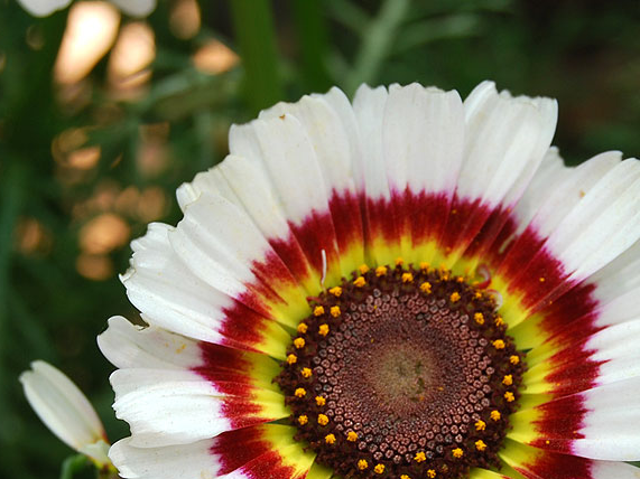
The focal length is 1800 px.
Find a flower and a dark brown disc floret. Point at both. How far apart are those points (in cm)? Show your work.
Flower: pixel (408, 368), depth ≈ 18.5 cm
Dark brown disc floret: pixel (402, 377), depth ≈ 18.4 cm
Gap across the image ≈ 0.1 cm
Depth gap = 18.5 − 18.4 = 0.1 cm
Total distance = √(gap across the image² + depth gap²) = √(0.1² + 0.1²) = 0.1 cm
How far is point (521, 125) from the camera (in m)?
0.178
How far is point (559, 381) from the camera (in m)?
0.180
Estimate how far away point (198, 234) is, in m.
0.170
